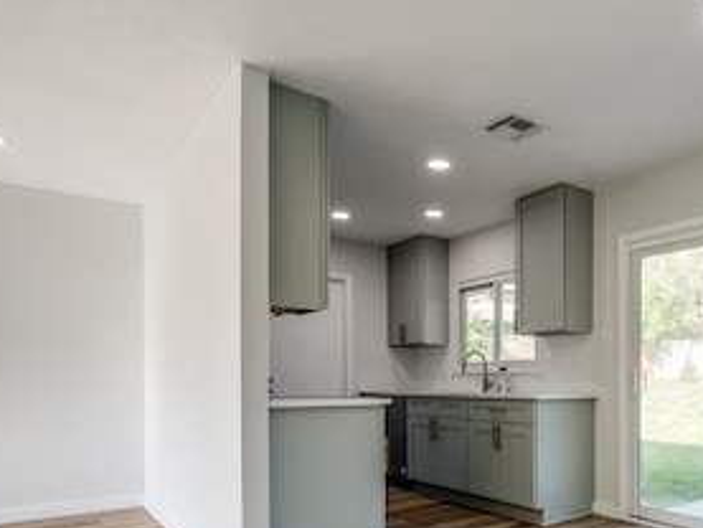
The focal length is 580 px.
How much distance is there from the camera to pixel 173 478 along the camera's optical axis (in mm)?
4147

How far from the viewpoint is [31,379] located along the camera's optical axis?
496 cm

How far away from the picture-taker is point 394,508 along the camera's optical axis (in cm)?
448

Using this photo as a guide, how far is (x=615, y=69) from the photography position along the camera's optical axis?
2746mm

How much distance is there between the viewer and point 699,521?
3.17 meters

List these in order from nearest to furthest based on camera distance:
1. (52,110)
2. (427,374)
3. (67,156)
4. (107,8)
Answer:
(107,8) → (52,110) → (67,156) → (427,374)

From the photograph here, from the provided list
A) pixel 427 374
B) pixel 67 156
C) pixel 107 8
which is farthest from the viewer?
pixel 427 374

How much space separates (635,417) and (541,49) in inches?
101

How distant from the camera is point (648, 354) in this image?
3.77 metres

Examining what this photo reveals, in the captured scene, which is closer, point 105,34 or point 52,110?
point 105,34

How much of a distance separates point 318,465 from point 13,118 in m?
2.57

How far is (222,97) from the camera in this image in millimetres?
3385

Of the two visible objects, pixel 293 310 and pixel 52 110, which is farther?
pixel 52 110

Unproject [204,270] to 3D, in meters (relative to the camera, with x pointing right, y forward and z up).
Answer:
(-0.74, 3.56, -0.09)

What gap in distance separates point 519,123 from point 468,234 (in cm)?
253

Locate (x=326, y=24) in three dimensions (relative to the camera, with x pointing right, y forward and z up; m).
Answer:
(-0.04, 2.70, 0.93)

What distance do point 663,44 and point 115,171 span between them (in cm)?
371

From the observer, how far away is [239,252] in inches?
116

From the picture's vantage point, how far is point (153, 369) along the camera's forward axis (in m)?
4.99

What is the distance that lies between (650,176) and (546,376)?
1.77 meters

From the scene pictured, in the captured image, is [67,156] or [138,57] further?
[67,156]

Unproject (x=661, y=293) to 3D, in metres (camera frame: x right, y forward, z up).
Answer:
(2.19, 3.76, -0.19)

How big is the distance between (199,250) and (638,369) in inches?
117
